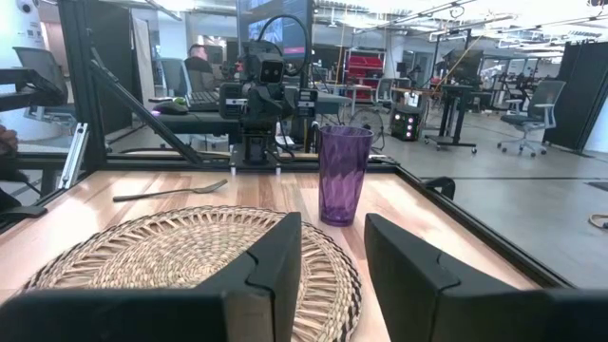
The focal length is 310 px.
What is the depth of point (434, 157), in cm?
446.8
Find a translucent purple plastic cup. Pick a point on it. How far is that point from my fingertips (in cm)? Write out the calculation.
Where the fingertips would meet: at (334, 223), depth ≈ 10.9 cm
Translucent purple plastic cup: at (347, 141), depth ≈ 46.2 cm
Forward = object depth - fingertip depth = 46.2 - 10.9 = 35.3 cm
Right of the fingertips ≈ 5.3 cm
Down from the fingertips ≈ -6.4 cm
Straight-line distance = √(forward² + right² + down²) = √(35.3² + 5.3² + (-6.4)²) = 36.3 cm
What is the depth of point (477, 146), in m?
4.98
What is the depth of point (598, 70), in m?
4.43
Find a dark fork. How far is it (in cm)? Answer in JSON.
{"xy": [201, 190], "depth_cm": 62.1}
